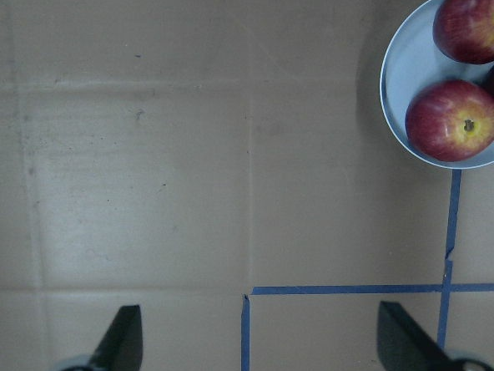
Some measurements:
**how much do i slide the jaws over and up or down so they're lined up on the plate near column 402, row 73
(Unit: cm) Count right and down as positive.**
[+17.0, -13.8]

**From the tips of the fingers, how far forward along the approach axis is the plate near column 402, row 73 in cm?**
26.7

